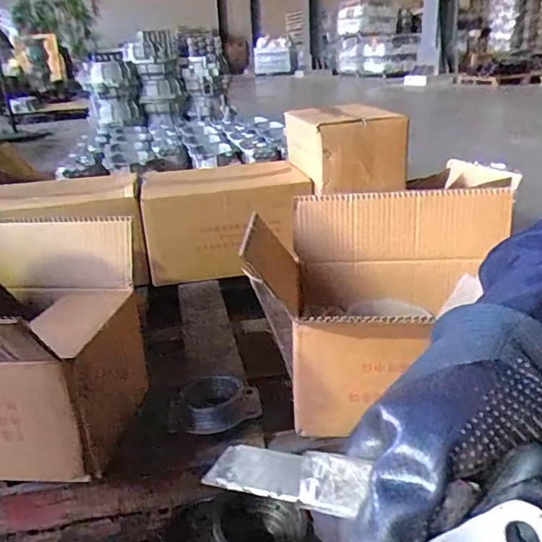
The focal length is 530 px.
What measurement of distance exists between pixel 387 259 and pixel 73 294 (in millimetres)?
467

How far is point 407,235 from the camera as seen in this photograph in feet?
2.595

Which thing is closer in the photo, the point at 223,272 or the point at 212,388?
the point at 212,388

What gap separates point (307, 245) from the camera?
2.618 ft

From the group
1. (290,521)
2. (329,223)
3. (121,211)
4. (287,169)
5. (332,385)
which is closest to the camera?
(290,521)

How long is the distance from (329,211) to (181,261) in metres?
0.492

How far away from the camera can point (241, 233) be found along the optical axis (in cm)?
117.3

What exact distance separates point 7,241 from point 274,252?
38.8 cm

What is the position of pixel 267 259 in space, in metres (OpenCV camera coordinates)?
(-0.006, -0.017, 0.782)

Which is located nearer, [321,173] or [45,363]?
[45,363]

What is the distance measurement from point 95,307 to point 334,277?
35.2cm

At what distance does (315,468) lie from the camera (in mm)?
220

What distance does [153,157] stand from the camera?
202.0 cm

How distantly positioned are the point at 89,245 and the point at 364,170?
0.657m

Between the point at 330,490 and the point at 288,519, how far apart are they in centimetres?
32.5

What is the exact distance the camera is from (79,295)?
2.483 feet

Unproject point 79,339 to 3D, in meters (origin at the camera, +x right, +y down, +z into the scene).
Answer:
(-0.220, 0.078, 0.609)

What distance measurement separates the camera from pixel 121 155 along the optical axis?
2.027 meters

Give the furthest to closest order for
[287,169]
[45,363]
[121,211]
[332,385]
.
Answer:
[287,169] > [121,211] > [332,385] > [45,363]

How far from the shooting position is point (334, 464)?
0.719ft

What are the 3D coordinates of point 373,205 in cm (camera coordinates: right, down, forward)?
(15.0, -9.6, 77.4)

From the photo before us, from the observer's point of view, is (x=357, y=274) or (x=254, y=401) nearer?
(x=254, y=401)

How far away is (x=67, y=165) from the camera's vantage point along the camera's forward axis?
1.816 meters
